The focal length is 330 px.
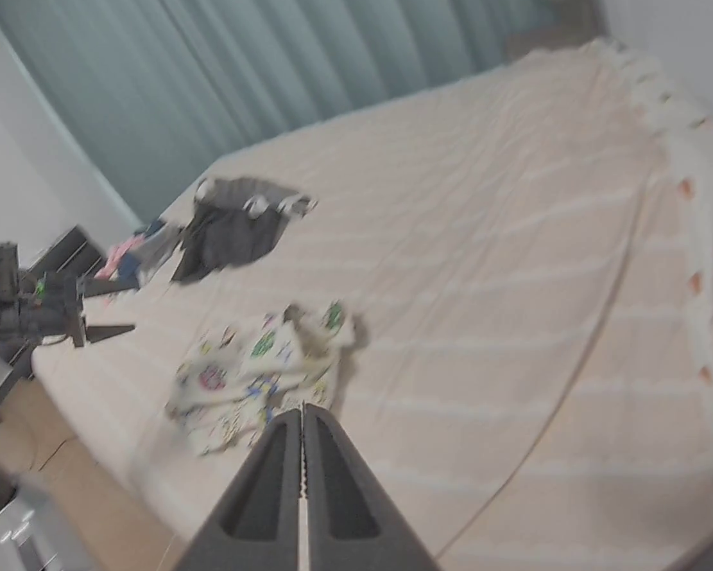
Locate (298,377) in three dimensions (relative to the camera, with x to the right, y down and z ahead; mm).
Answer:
(-74, 122, 431)

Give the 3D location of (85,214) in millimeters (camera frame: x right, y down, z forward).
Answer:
(-2190, -522, 2101)

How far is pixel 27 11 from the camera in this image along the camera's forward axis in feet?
3.521

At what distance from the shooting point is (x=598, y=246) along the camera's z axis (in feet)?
1.123

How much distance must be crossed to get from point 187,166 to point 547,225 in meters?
2.236

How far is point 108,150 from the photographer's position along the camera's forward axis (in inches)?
77.45

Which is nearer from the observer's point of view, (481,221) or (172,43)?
(481,221)

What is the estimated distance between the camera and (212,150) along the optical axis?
6.057 ft

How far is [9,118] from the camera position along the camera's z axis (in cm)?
143.6

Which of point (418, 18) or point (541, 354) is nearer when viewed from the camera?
point (541, 354)

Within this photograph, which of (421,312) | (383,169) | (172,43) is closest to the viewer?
(421,312)

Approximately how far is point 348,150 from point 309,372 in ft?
2.602

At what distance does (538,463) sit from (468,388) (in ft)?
0.344

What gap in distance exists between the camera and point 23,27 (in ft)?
3.835

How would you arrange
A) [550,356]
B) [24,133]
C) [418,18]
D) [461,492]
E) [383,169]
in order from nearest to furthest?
[461,492]
[550,356]
[383,169]
[418,18]
[24,133]

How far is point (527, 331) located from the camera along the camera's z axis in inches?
14.14

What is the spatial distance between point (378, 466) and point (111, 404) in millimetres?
578

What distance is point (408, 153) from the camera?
0.818 m

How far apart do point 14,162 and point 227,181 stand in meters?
2.264

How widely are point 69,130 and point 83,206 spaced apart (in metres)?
0.661

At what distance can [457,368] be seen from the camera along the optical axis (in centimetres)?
37.9

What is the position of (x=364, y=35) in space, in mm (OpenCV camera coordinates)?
(78, -1096, 1235)
